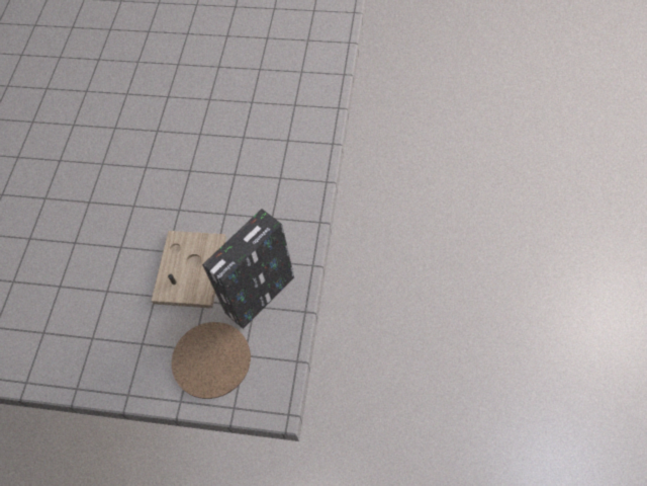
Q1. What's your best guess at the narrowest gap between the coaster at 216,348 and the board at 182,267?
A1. 18 mm

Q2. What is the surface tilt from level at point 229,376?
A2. 0 degrees

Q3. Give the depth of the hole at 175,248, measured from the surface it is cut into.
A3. 4 mm

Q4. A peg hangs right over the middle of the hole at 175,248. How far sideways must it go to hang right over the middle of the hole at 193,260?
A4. 30 mm

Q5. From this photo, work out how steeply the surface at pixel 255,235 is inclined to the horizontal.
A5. 0 degrees

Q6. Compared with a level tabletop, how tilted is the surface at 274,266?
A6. 90 degrees

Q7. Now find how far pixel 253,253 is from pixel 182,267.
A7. 161 mm

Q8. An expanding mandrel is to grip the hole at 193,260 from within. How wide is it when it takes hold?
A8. 19 mm

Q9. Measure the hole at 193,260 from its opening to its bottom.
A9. 6 mm

